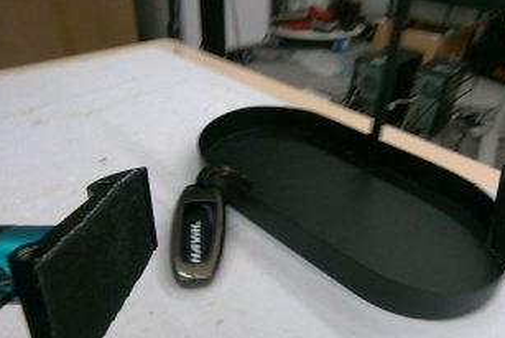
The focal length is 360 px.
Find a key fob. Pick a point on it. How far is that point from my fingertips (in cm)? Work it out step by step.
Where the fingertips would meet: at (310, 187), depth ≈ 11.2 cm
Key fob: at (199, 216), depth ≈ 27.9 cm
Ahead = object depth - fingertip depth = 27.9 - 11.2 = 16.7 cm
Right of the fingertips ≈ -7.3 cm
Down from the fingertips ≈ 3.3 cm
Distance = √(ahead² + right² + down²) = √(16.7² + (-7.3)² + 3.3²) = 18.5 cm
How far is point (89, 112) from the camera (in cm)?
44.8
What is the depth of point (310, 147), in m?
0.404
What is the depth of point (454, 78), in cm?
169.7
